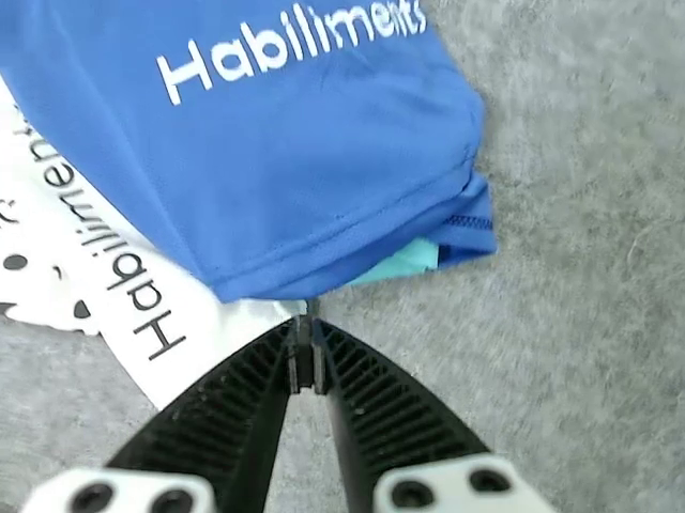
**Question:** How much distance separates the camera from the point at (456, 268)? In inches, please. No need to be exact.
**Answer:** 11 in

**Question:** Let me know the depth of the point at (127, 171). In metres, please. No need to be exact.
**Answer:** 0.20 m

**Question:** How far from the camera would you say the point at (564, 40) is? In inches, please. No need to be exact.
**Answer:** 10 in

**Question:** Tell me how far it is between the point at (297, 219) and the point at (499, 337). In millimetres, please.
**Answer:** 148 mm

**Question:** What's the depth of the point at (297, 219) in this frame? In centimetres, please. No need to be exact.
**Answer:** 20 cm

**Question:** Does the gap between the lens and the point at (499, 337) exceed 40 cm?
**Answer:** No

